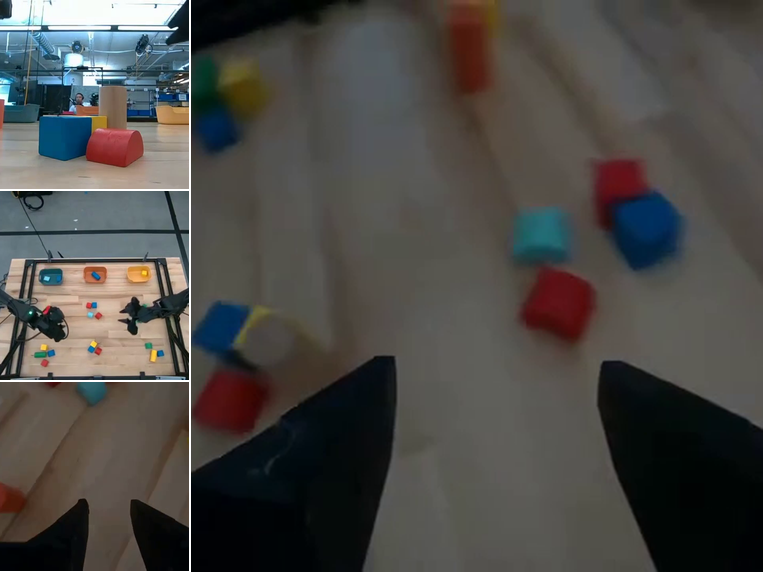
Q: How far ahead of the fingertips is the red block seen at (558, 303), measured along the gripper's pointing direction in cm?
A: 17.2 cm.
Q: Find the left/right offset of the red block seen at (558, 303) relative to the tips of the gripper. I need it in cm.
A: Right: 4.7 cm.
